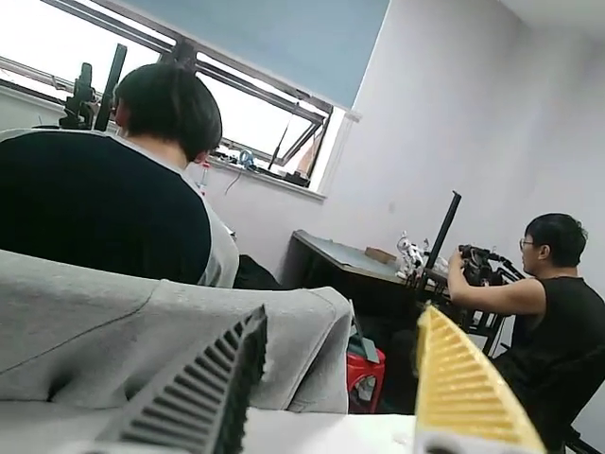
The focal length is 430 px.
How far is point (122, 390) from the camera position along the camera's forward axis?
444mm

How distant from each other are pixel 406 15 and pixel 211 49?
3.596 ft

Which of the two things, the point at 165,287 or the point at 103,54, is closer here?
the point at 165,287

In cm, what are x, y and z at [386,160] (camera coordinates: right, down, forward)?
(48.2, -40.0, 249.3)

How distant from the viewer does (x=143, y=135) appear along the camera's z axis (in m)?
0.751

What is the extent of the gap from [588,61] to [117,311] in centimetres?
301.4

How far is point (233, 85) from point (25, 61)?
0.854 m

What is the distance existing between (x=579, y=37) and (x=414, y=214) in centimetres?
139.1

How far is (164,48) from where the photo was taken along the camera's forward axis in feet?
6.159

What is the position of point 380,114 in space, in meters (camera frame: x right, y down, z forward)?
(0.428, -0.635, 2.382)

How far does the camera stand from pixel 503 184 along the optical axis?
2.764 meters

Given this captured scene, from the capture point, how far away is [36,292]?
33.8 cm

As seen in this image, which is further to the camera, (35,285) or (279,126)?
(279,126)

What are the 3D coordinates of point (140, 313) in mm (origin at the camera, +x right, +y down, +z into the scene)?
(-146, 76, 383)

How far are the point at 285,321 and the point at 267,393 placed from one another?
0.415 feet

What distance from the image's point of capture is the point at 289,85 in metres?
2.011

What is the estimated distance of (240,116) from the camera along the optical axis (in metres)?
2.118

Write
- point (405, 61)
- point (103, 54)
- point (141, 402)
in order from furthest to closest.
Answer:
point (405, 61) → point (103, 54) → point (141, 402)

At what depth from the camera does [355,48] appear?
208.8cm

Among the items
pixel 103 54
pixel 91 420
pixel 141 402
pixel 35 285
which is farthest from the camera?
pixel 103 54

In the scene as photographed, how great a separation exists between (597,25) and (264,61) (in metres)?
1.916

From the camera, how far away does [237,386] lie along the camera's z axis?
9.7 cm
